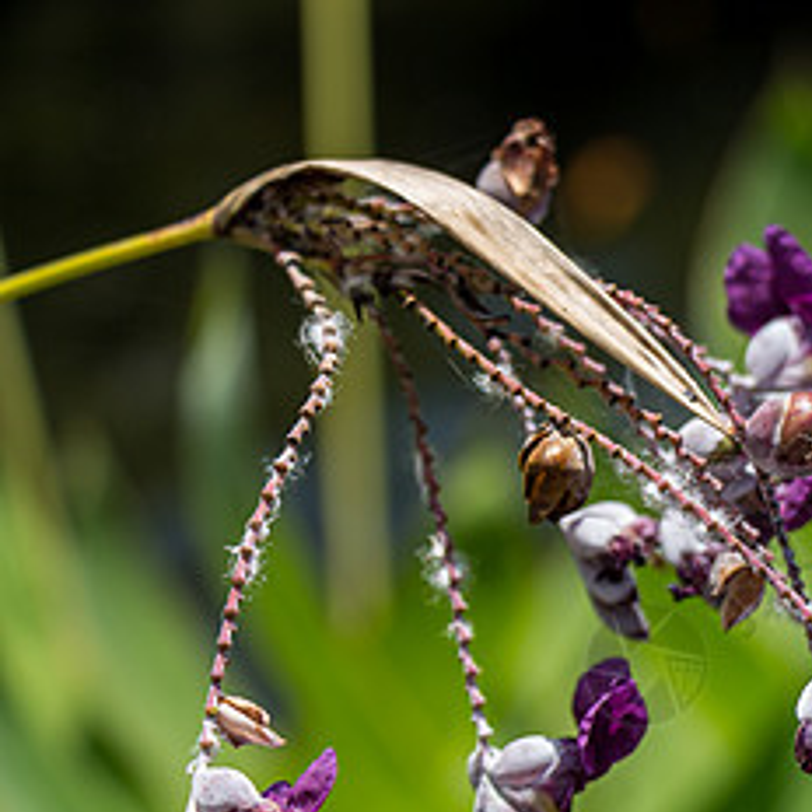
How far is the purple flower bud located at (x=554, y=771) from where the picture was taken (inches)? Approx. 10.8 in.
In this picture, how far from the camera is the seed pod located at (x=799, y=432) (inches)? Approx. 10.7 in.
